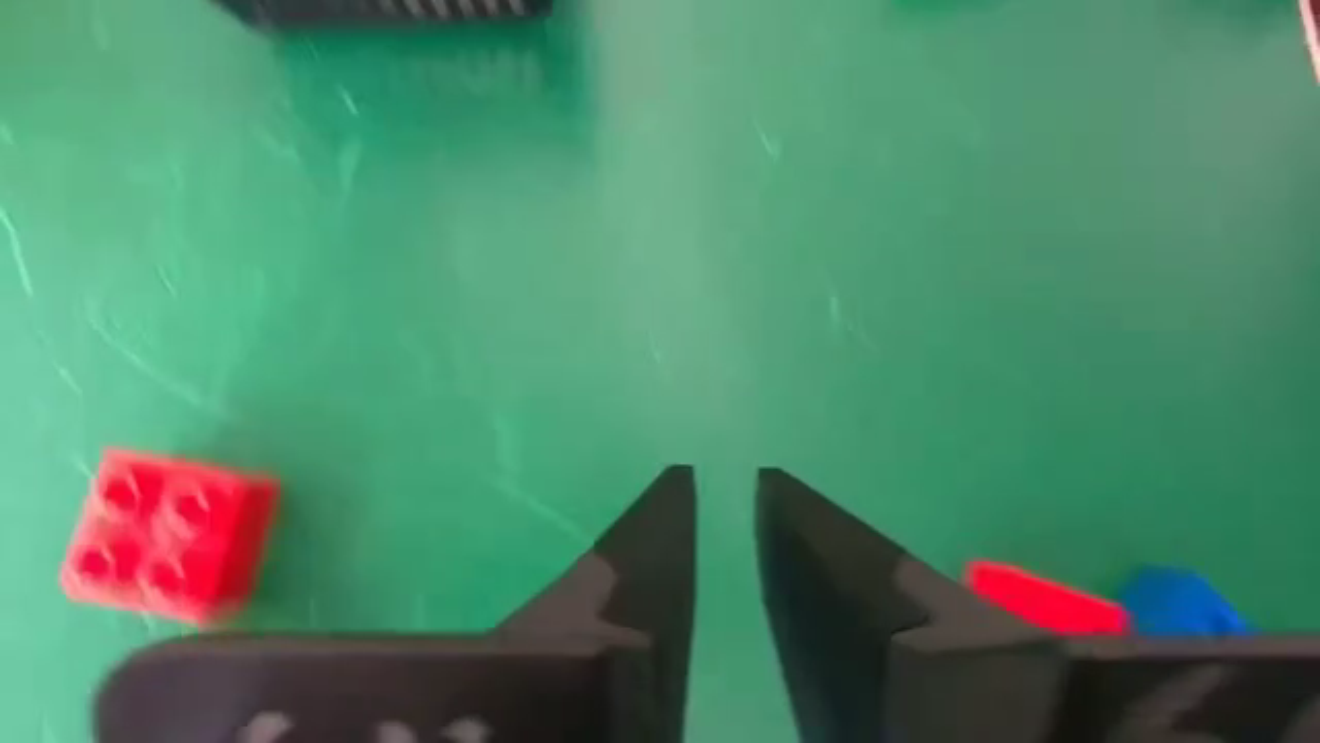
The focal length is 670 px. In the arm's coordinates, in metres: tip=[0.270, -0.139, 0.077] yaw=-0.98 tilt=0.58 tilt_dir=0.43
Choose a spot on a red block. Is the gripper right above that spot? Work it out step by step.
Red block: pixel (161, 558)
Going straight down, the gripper lands at: (673, 511)
Offset right in the image ≈ -0.124 m
Offset up in the image ≈ -0.012 m
Image right, in the arm's axes = (cos(yaw), sin(yaw)) = (cos(-0.98), sin(-0.98)) = (0.557, -0.830)
Image up, in the arm's axes = (-sin(yaw), cos(yaw)) = (0.830, 0.557)
Move = offset right × image right + offset up × image up = -0.124 × (0.557, -0.830) + (-0.012) × (0.830, 0.557) = (-0.079, 0.096) m
Target = tip + move = (0.270, -0.139) + (-0.079, 0.096) = (0.191, -0.043) m
Distance to move = √((-0.079)² + 0.096²) = 0.124 m
Lined up (within 0.02 m)? 0.124 ≥ 0.02, so no
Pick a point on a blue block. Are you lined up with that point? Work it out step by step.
Blue block: pixel (1176, 607)
Going straight down, the gripper lands at: (673, 511)
Offset right in the image ≈ 0.134 m
Offset up in the image ≈ -0.026 m
Image right, in the arm's axes = (cos(yaw), sin(yaw)) = (cos(-0.98), sin(-0.98)) = (0.557, -0.830)
Image up, in the arm's axes = (-sin(yaw), cos(yaw)) = (0.830, 0.557)
Move = offset right × image right + offset up × image up = 0.134 × (0.557, -0.830) + (-0.026) × (0.830, 0.557) = (0.053, -0.126) m
Target = tip + move = (0.270, -0.139) + (0.053, -0.126) = (0.323, -0.265) m
Distance to move = √(0.053² + (-0.126)²) = 0.137 m
Lined up (within 0.02 m)? 0.137 ≥ 0.02, so no
